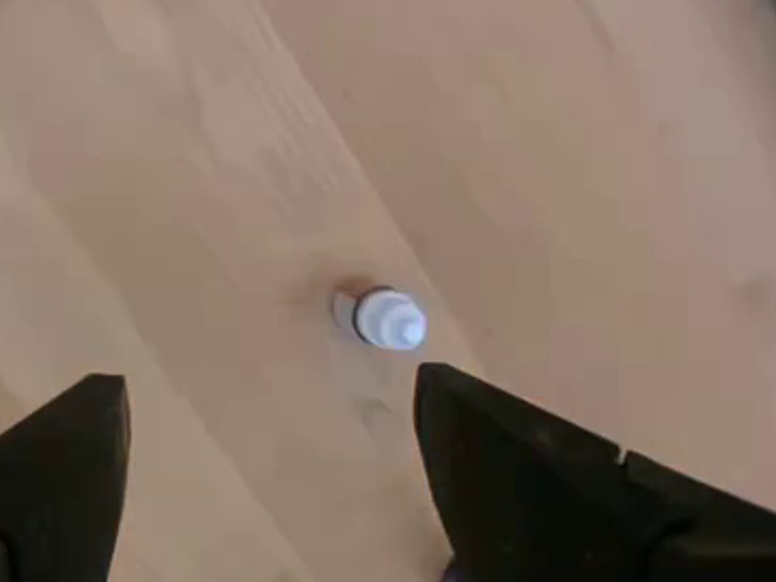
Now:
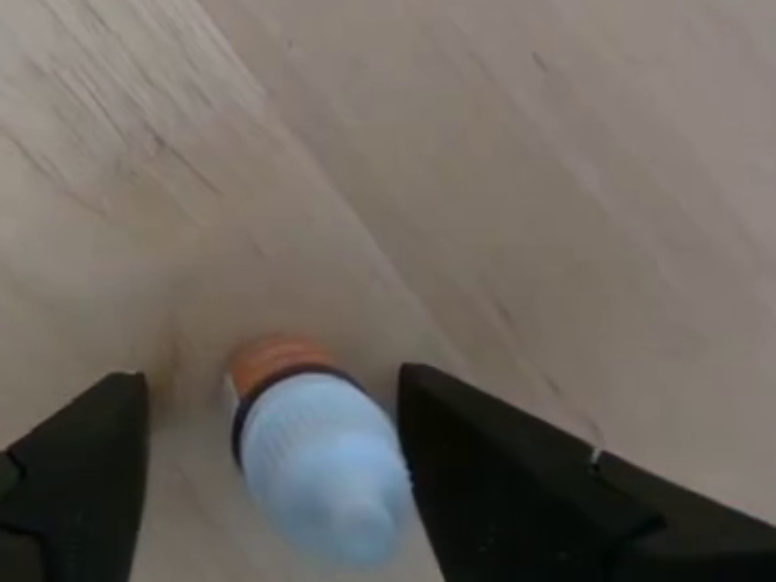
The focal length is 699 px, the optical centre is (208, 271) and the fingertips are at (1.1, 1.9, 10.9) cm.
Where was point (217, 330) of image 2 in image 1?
[334, 273]
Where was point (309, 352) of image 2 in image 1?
[377, 284]
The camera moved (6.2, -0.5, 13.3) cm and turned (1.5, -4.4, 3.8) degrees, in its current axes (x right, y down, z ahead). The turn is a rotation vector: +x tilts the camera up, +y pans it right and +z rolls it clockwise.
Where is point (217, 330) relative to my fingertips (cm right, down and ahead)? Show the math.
Match in image 1: (334, 273)
Lens distortion: small
Corrected for the turn = (334, 273) rotated by (-1.5, 4.4, -3.8) degrees = (391, 281)
Parallax in x = 391 - 217 = 174 px
Pixels from centre = 391 - 208 = 183 px
Depth = (focal length × move right - pixels from centre × move ahead) / parallax = (699 × 6.2 - 183 × 13.3) / 174 = (4333.8 - 2433.9) / 174 = 1899.9 / 174 = 10.9 cm
Right of the camera = (x - centre x) × depth / focal length = (217 - 208) × 10.9 / 699 = 0.1 cm
Down from the camera = (y - centre y) × depth / focal length = (330 - 271) × 10.9 / 699 = 0.9 cm
Offset = (right, down, depth) - fingertips = (0.1, 0.9, 10.9) - (1.1, 1.9, 10.9) = (-1.0, -1.0, 0.0) cm
Would closing now pinch that exact spot? yes
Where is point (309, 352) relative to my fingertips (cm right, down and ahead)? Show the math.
Match in image 1: (377, 284)
Lens distortion: small
Corrected for the turn = (377, 284) rotated by (-1.5, 4.4, -3.8) degrees = (436, 290)
Parallax in x = 436 - 309 = 127 px
Pixels from centre = 436 - 208 = 228 px
Depth = (focal length × move right - pixels from centre × move ahead) / parallax = (699 × 6.2 - 228 × 13.3) / 127 = (4333.8 - 3032.4) / 127 = 1301.4 / 127 = 10.2 cm
Right of the camera = (x - centre x) × depth / focal length = (309 - 208) × 10.2 / 699 = 1.5 cm
Down from the camera = (y - centre y) × depth / focal length = (352 - 271) × 10.2 / 699 = 1.2 cm
Offset = (right, down, depth) - fingertips = (1.5, 1.2, 10.2) - (1.1, 1.9, 10.9) = (0.4, -0.7, -0.7) cm
Would closing now pinch that exact spot? yes
